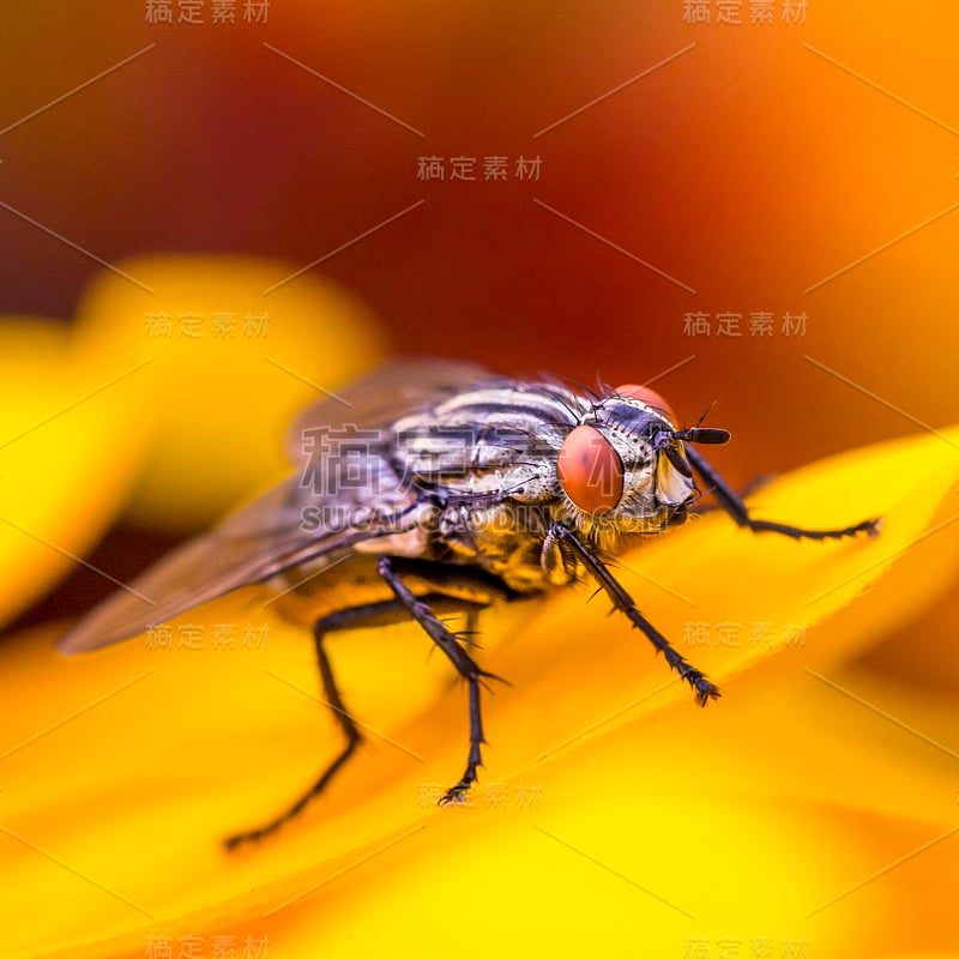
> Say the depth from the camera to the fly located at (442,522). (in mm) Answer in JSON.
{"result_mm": 31}
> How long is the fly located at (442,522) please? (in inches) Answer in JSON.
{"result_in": 0.5}
